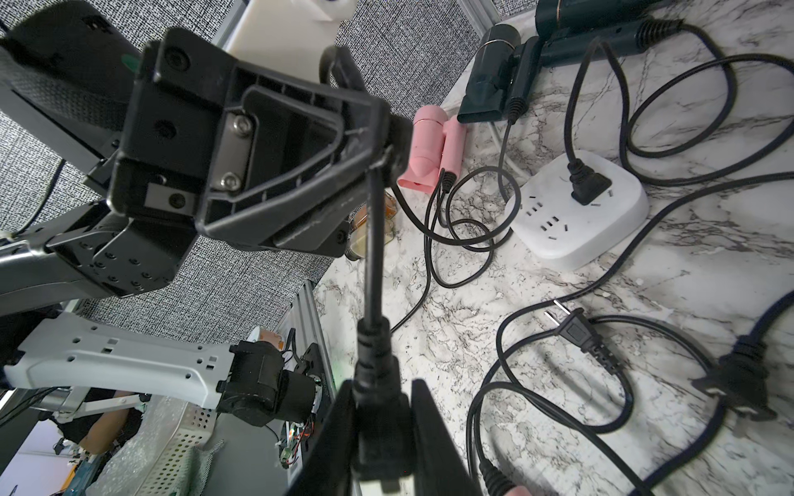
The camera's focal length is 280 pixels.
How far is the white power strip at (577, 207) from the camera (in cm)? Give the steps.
Real span ≈ 10.3 cm
Edge pixels: (545, 166), (609, 248)
Apparent span = √((609 − 545)² + (248 − 166)²) = 104 px
Distance = focal length × real span ÷ apparent span = 280 × 10.3 ÷ 104 = 27.7 cm
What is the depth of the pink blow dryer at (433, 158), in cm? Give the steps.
Real span ≈ 15.4 cm
Edge pixels: (425, 192), (445, 112)
Apparent span = √((445 − 425)² + (192 − 112)²) = 82 px
Distance = focal length × real span ÷ apparent span = 280 × 15.4 ÷ 82 = 52.6 cm
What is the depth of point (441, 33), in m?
0.662
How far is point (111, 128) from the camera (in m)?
0.136
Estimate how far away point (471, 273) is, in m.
0.351
